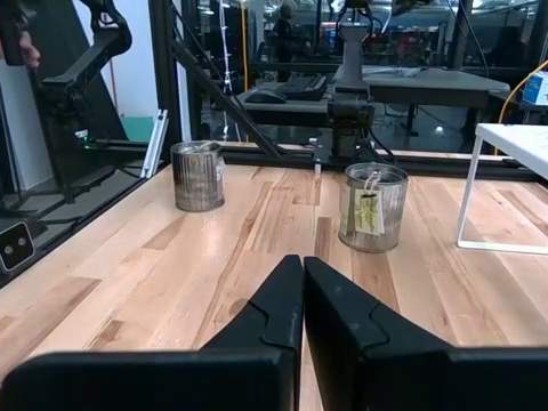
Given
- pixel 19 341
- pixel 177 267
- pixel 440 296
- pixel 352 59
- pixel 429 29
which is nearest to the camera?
pixel 19 341

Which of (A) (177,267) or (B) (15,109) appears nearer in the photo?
(A) (177,267)

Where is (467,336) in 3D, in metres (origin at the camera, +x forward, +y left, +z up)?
(0.328, -0.172, -0.116)

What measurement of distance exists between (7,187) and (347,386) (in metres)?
3.271

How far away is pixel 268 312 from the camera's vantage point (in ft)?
0.230

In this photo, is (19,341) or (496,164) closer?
(19,341)

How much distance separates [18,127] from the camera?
270.3 cm

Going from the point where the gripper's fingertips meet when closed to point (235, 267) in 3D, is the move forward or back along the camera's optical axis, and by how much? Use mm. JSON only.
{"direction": "forward", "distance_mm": 313}

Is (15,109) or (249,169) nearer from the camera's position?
(249,169)

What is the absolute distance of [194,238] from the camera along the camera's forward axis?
0.487 m

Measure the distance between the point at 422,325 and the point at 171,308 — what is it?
0.235 metres

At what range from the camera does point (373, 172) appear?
453 mm

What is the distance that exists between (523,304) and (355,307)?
38.8 centimetres

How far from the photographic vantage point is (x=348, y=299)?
7.6 cm

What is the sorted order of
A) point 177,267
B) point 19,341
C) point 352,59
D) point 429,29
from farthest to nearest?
point 429,29 > point 352,59 > point 177,267 > point 19,341

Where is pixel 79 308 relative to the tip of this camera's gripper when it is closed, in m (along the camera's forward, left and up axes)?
(0.244, 0.197, -0.080)

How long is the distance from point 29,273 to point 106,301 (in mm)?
116

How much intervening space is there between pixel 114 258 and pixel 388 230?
327 millimetres

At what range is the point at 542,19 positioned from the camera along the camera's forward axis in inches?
69.52

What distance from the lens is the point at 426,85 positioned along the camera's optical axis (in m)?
1.027

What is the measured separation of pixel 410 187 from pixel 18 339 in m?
0.603

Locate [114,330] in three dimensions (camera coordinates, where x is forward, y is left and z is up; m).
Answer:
(0.326, 0.141, -0.111)

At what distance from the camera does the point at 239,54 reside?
8.671ft

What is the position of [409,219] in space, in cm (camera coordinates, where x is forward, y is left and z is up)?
(55.0, -20.0, -2.1)

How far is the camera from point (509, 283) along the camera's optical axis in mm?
403

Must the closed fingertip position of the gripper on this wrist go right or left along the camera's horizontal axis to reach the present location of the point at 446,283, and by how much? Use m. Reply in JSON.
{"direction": "right", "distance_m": 0.177}

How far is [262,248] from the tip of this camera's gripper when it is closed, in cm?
35.8
